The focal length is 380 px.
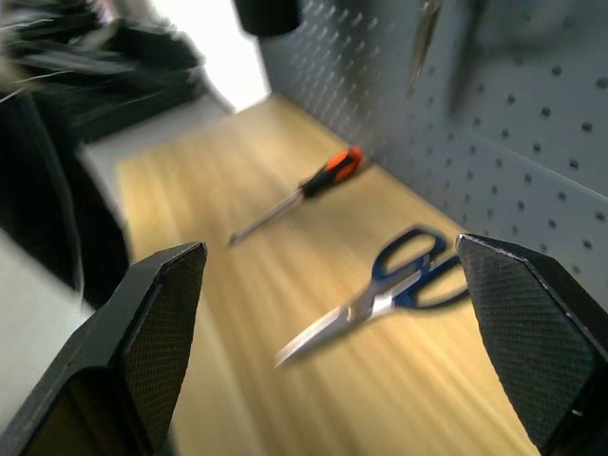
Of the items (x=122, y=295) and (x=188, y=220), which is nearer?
(x=122, y=295)

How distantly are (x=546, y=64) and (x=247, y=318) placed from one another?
0.895 feet

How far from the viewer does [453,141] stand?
29.7cm

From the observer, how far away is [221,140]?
589 millimetres

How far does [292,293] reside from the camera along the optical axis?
334 mm

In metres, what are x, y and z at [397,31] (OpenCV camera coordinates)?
(0.078, -0.155, 0.297)

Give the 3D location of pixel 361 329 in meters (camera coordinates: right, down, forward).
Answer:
(0.049, 0.080, 0.292)

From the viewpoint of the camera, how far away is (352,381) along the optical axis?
264 mm

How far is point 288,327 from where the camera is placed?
0.308 meters

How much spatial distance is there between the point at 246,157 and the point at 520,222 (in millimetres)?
363

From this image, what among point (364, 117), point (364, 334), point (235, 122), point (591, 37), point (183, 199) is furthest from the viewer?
point (235, 122)

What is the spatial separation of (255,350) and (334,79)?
12.30 inches

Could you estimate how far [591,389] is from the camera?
0.059 meters

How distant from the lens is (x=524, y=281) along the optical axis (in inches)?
2.93

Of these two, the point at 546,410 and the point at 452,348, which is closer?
the point at 546,410

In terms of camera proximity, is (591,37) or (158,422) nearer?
(158,422)

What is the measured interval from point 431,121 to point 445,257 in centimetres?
11.6

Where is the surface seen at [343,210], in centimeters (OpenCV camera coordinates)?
(4.7, -1.7, 40.1)

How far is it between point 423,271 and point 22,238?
849 millimetres

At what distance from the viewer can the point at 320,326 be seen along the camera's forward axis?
0.301 m

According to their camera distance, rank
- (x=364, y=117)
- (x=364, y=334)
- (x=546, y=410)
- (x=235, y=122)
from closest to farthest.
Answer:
(x=546, y=410)
(x=364, y=334)
(x=364, y=117)
(x=235, y=122)

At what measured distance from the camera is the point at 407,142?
0.360 metres

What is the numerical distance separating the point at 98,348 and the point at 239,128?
22.72 inches
